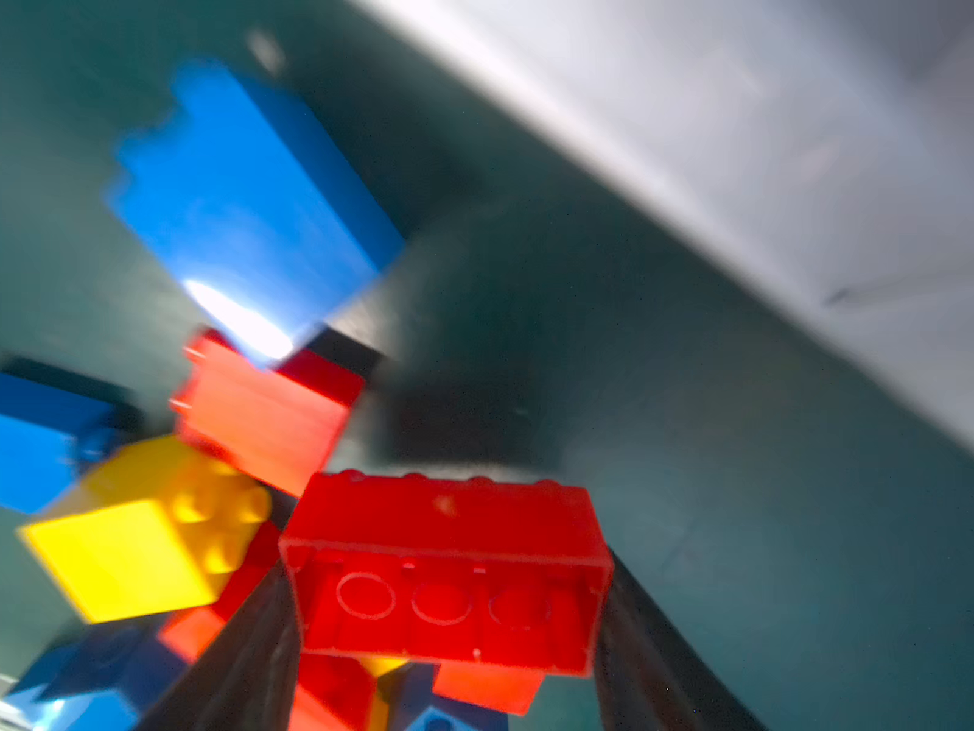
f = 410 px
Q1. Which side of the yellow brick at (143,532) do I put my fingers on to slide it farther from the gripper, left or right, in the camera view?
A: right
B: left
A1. A

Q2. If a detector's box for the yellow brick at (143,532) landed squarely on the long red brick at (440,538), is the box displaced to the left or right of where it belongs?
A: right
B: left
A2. A

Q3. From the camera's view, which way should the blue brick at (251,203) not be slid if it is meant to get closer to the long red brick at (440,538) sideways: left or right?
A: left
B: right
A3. A

